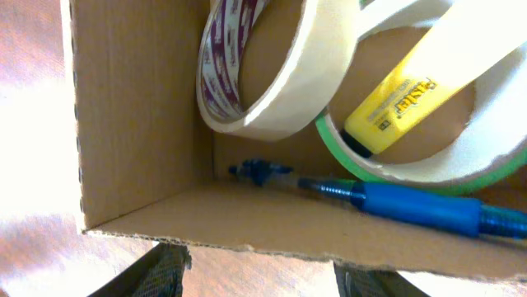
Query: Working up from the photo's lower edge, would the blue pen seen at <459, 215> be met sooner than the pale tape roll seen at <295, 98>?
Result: yes
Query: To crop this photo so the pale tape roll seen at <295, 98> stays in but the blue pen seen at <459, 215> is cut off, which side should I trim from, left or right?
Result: right
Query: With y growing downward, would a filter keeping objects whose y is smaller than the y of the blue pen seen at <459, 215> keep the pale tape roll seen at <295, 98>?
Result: yes
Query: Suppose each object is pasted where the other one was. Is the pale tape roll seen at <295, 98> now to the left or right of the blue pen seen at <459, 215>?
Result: right
